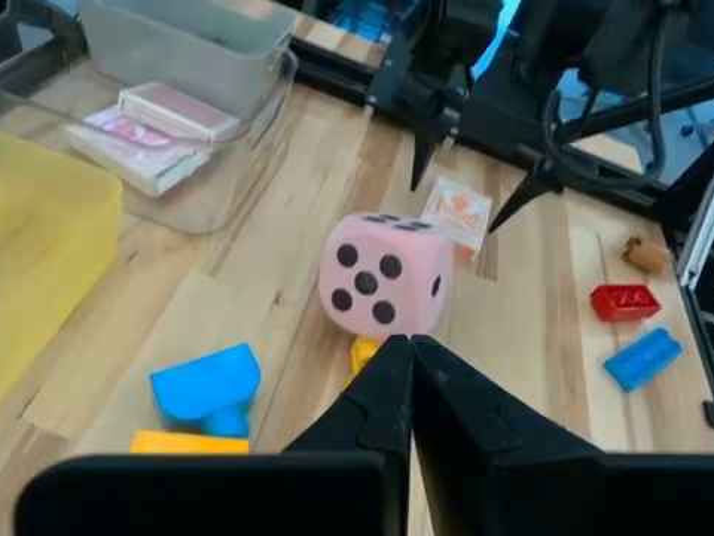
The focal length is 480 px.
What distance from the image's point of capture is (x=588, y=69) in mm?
303

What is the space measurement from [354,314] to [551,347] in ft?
0.684

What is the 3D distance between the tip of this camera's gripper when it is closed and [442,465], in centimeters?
3.5

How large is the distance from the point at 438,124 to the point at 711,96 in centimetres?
33.0

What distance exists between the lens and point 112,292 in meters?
0.359

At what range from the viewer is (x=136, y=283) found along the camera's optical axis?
36.8 centimetres

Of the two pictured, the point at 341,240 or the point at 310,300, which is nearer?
the point at 341,240

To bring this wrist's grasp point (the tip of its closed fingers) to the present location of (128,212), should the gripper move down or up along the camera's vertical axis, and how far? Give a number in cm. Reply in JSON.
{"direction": "up", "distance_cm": 6.7}

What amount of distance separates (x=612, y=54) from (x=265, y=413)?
12.74 inches

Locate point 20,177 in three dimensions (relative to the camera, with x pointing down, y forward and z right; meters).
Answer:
(-0.066, 0.361, -0.249)

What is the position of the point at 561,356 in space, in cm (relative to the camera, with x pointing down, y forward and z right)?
(8.1, 43.6, 18.8)

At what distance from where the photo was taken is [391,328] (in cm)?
33.4

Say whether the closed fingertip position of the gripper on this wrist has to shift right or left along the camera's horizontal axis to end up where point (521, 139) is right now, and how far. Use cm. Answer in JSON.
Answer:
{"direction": "right", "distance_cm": 10.5}

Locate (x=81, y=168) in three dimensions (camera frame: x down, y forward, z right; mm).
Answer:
(-69, 339, -192)

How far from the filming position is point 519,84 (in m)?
0.358

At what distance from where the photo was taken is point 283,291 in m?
0.401

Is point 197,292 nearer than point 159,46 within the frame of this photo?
Yes

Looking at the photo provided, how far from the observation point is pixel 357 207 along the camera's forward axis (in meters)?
0.490

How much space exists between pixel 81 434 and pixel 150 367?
0.057m

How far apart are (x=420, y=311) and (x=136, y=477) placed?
30.6 centimetres

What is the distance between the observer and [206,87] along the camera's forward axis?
1.602 feet

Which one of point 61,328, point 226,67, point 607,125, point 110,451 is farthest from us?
point 607,125

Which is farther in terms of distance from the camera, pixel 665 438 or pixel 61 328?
pixel 665 438

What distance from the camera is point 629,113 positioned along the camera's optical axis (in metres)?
0.540

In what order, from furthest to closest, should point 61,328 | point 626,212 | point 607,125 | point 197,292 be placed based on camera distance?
point 626,212 > point 607,125 > point 197,292 > point 61,328

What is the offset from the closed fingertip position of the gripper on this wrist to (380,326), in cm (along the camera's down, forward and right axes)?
(2.1, 22.8, 0.3)

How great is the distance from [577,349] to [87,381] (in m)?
0.405
